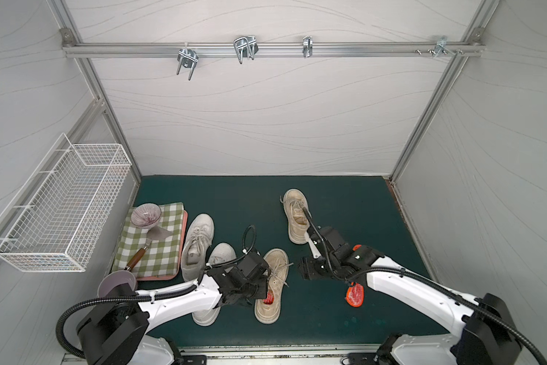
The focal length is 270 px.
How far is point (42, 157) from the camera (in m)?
0.669
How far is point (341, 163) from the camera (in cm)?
119.9
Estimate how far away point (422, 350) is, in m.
0.562
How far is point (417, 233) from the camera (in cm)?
110.7
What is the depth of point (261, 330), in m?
0.824
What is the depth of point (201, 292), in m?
0.553
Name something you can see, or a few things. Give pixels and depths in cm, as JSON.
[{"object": "green checkered cloth", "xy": [162, 257], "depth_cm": 97.5}, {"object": "metal crossbar rail", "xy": [69, 50], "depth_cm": 78.4}, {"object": "metal clip hook", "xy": [307, 48], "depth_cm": 79.4}, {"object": "metal bracket hook", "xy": [441, 48], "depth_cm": 77.5}, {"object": "purple saucepan wooden handle", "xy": [109, 284], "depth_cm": 86.8}, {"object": "white wire basket", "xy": [54, 222], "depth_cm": 69.1}]
